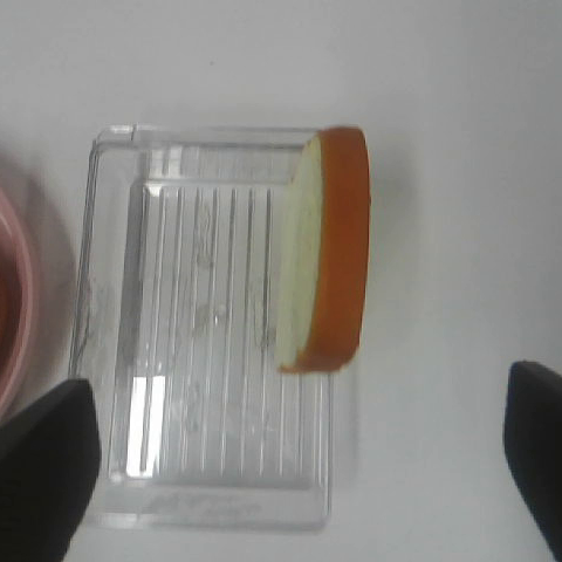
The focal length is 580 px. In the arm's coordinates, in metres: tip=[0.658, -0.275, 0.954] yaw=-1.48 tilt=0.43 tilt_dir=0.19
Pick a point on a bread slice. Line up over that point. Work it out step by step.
Bread slice: pixel (328, 205)
Going straight down, the gripper lands at: (299, 356)
Error right in the picture ~ 0.010 m
Error up in the picture ~ 0.056 m
Picture right, in the arm's axes = (cos(yaw), sin(yaw)) = (cos(-1.48), sin(-1.48)) = (0.091, -0.996)
Picture up, in the arm's axes = (-sin(yaw), cos(yaw)) = (0.996, 0.091)
Move = error right * picture right + error up * picture up = 0.010 * (0.091, -0.996) + 0.056 * (0.996, 0.091) = (0.057, -0.005) m
New position = tip + move = (0.658, -0.275) + (0.057, -0.005) = (0.715, -0.280) m
Length of the move = sqrt(0.057**2 + (-0.005)**2) = 0.057 m
Lined up before moving (within 0.02 m)? 0.057 >= 0.02, so no
